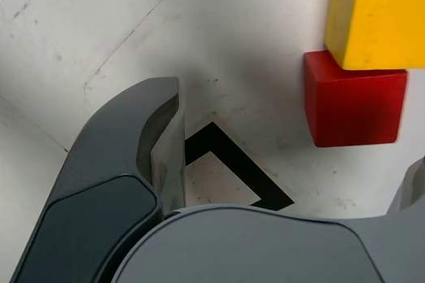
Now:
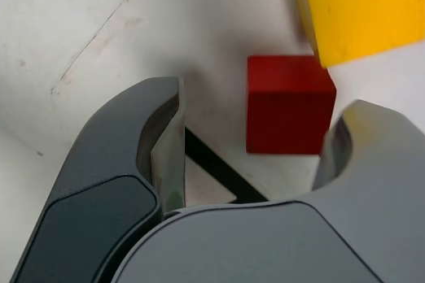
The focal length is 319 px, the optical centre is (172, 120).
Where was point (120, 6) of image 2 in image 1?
[161, 3]
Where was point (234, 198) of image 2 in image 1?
[258, 198]
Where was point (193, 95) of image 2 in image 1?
[224, 91]
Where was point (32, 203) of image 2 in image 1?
hidden
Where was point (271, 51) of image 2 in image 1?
[304, 48]
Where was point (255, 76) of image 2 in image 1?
moved
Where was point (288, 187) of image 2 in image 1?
[313, 187]
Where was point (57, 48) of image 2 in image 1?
[94, 43]
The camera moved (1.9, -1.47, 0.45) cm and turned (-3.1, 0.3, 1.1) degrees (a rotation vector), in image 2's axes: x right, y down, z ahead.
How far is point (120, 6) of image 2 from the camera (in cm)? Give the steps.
Match in image 1: (161, 3)
Lens distortion: small
Corrected for the turn = (161, 3) rotated by (3.1, -0.3, -1.1) degrees = (157, -17)
Parallax in x = 157 - 120 = 37 px
Pixels from centre = 157 - 172 = -15 px
Depth = (focal length · move right - pixels from centre · move ahead) / parallax = (319 · 1.9 - (-15) · 0.45) / 37 = (606.1 - (-6.75)) / 37 = 612.85 / 37 = 16.6 cm
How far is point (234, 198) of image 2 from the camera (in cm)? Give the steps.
Match in image 1: (258, 198)
Lens distortion: small
Corrected for the turn = (258, 198) rotated by (3.1, -0.3, -1.1) degrees = (257, 178)
Parallax in x = 257 - 234 = 23 px
Pixels from centre = 257 - 172 = 85 px
Depth = (focal length · move right - pixels from centre · move ahead) / parallax = (319 · 1.9 - 85 · 0.45) / 23 = (606.1 - 38.25) / 23 = 567.85 / 23 = 24.7 cm
